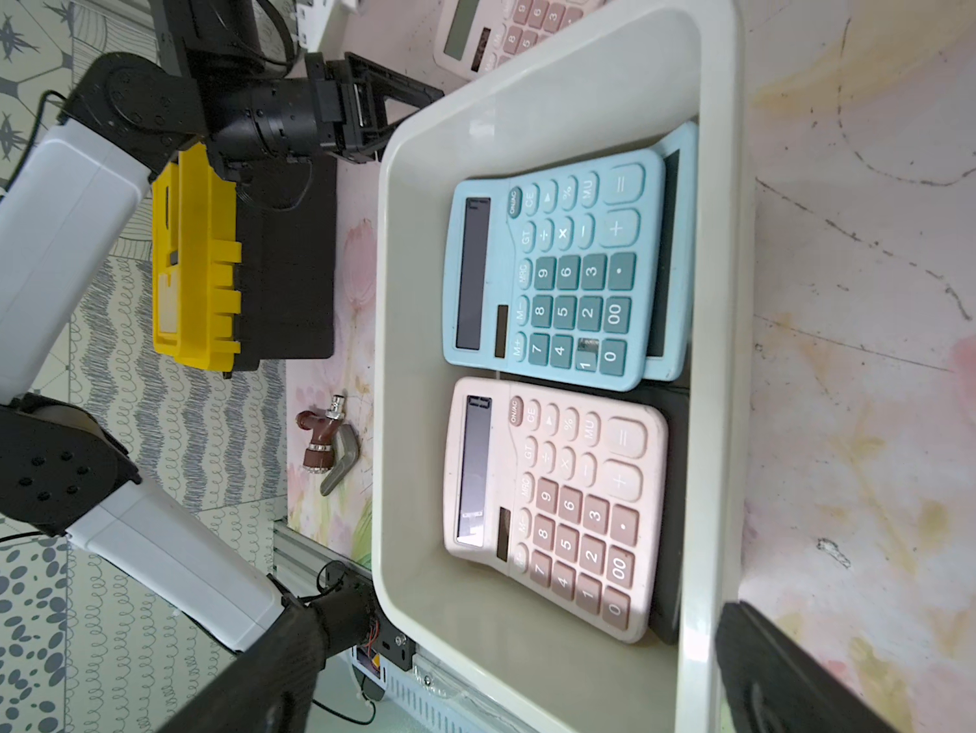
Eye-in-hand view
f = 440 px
Input: left or right of the jaws: the pink calculator near (x=555, y=459)
Output: right
Input: I need to line up with the white storage box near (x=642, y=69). How far sideways? No need to be exact.
Output: right by 2 in
Input: How far from the tips of my gripper is the blue calculator near (x=568, y=242)? No need to be exact.
Output: 8 in
Input: how far forward must the claw go to be level with the pink calculator near (x=555, y=459)
No need to be exact.
Output: 6 in
Input: Tell me the along-axis distance from the gripper's tips to the white storage box. No need to be exact.
Output: 7 in
